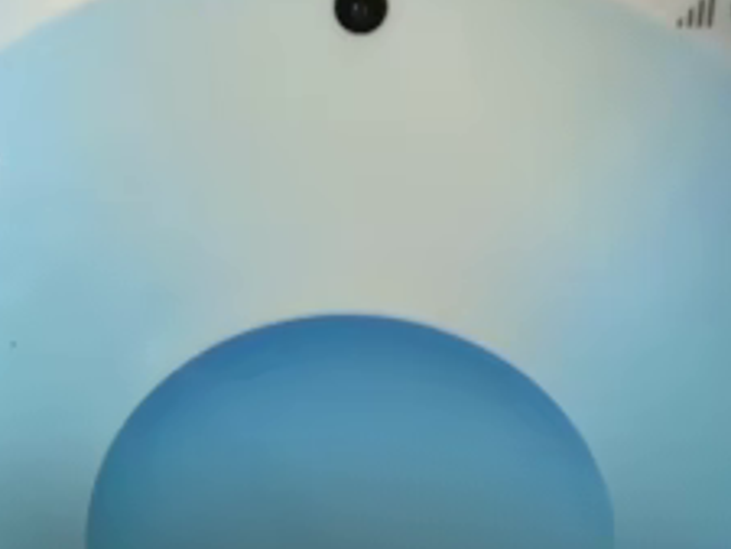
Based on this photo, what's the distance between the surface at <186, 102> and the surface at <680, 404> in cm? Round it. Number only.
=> 4
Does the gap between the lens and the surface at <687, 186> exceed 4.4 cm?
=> Yes.
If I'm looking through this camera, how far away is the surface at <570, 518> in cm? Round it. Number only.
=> 8
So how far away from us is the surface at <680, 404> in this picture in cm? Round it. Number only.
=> 8
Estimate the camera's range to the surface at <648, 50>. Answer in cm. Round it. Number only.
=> 7
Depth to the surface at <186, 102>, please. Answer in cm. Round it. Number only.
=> 7
